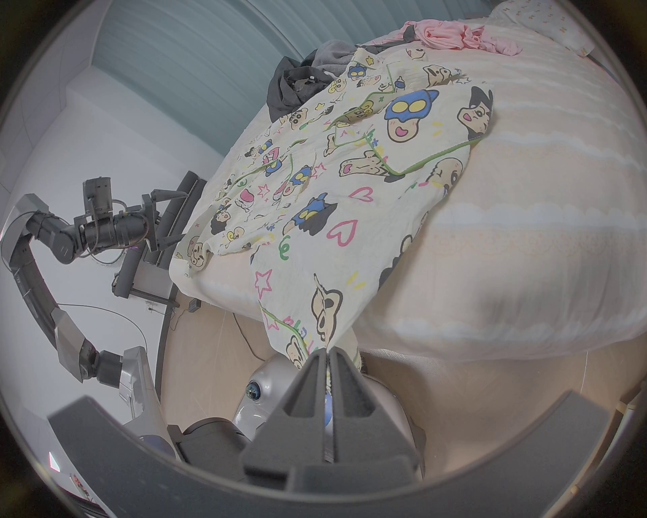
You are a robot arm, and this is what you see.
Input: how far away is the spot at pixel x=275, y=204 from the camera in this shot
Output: 219 millimeters
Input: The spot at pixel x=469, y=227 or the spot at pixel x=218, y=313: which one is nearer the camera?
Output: The spot at pixel x=469, y=227
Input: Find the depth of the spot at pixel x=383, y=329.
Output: 115 millimeters
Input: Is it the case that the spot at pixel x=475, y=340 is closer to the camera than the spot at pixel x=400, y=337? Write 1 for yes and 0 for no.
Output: 1
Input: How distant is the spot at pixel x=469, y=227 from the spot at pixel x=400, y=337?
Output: 87 millimeters
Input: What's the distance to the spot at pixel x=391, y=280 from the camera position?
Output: 112 millimeters
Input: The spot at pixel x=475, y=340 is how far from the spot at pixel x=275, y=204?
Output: 240 millimeters
